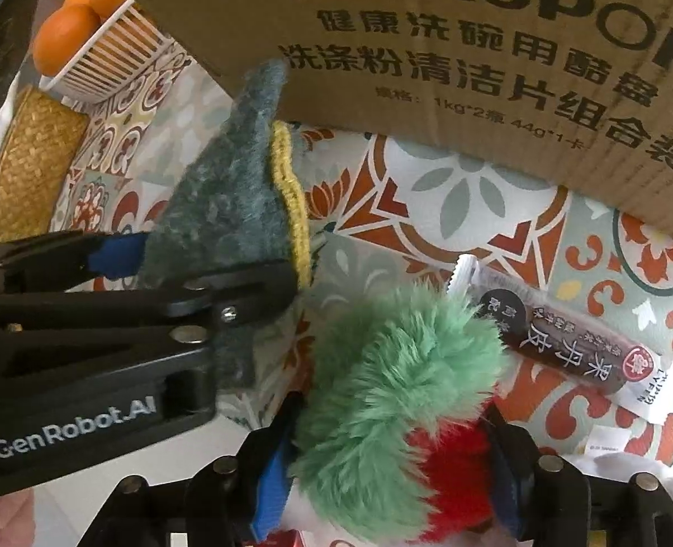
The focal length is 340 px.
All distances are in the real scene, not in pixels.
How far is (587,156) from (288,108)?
0.127 metres

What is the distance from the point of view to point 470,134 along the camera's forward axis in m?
0.114

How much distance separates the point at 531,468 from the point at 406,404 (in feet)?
0.118

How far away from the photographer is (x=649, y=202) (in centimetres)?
8.6

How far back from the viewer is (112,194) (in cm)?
22.4

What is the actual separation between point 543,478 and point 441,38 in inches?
4.47

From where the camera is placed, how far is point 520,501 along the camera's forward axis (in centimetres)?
5.7

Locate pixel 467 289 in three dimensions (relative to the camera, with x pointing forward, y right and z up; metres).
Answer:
(0.114, 0.046, -0.005)

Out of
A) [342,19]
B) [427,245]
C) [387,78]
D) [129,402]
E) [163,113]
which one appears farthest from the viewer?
[163,113]

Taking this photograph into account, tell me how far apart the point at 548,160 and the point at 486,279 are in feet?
0.169

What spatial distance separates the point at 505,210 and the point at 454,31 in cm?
8.0

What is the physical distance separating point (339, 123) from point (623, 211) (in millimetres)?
130

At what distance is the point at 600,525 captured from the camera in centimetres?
4.7

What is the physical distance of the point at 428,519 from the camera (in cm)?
7.5

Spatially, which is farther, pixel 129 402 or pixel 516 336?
pixel 516 336

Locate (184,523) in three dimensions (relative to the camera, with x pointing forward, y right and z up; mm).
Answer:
(62, -40, -59)

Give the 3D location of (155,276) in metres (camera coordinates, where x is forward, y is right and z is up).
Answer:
(0.118, -0.069, 0.001)

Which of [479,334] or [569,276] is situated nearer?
[479,334]

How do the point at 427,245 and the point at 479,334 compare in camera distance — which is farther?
the point at 427,245

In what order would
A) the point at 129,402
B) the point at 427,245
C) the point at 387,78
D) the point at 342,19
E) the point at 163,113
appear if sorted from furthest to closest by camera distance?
the point at 163,113 > the point at 427,245 > the point at 387,78 > the point at 342,19 > the point at 129,402

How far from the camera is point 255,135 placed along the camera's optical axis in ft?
0.347

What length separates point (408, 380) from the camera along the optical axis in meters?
0.077

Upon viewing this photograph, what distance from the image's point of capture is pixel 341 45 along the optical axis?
0.296ft
